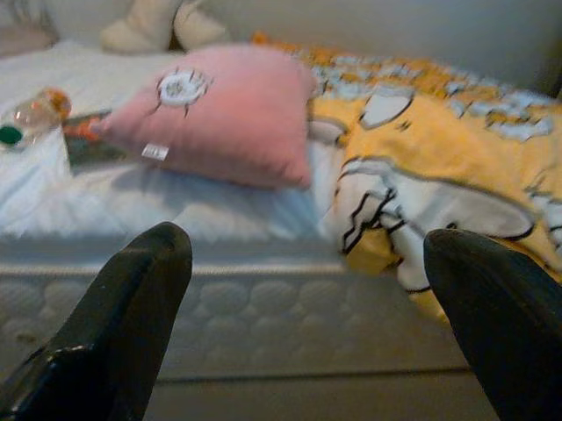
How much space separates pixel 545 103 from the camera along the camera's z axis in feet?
2.782

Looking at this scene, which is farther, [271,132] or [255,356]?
[255,356]

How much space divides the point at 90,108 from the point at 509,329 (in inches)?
31.42

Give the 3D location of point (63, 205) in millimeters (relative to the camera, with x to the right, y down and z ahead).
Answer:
(-275, -2, 451)

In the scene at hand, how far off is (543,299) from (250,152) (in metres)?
0.365

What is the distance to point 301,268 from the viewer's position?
1.531 ft

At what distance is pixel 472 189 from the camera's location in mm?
431

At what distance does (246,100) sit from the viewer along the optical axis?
1.452ft

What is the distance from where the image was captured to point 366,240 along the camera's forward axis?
1.408 ft

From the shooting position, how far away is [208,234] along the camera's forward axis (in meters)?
0.451

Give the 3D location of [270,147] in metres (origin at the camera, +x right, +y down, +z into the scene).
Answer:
(-0.010, -0.069, 0.414)

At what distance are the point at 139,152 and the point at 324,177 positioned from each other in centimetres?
24.9

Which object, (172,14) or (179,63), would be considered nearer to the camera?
(179,63)

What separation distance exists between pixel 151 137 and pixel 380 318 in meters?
0.394

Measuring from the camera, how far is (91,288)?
6.7 cm

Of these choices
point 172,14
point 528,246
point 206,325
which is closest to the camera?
point 528,246

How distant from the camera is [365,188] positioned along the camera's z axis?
0.446 metres

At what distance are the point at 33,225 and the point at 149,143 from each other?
178 millimetres

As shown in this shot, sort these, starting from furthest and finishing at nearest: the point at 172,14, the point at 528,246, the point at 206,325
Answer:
the point at 172,14
the point at 206,325
the point at 528,246

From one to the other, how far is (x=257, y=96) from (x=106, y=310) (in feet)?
1.387

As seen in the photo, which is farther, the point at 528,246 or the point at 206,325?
the point at 206,325

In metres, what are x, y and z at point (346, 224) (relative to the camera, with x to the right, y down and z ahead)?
(0.083, 0.021, 0.443)

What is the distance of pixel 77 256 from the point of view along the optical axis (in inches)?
17.61
